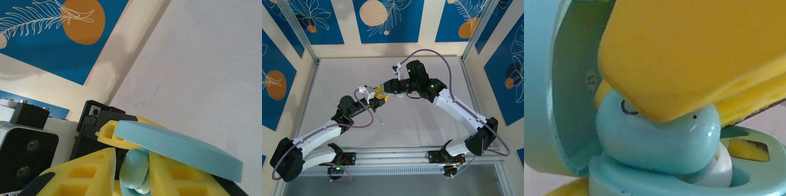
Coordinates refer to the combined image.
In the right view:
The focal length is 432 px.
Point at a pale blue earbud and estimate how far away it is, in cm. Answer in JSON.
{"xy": [657, 136], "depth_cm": 6.8}
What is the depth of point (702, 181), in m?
0.071
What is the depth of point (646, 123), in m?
0.069
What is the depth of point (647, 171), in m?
0.072
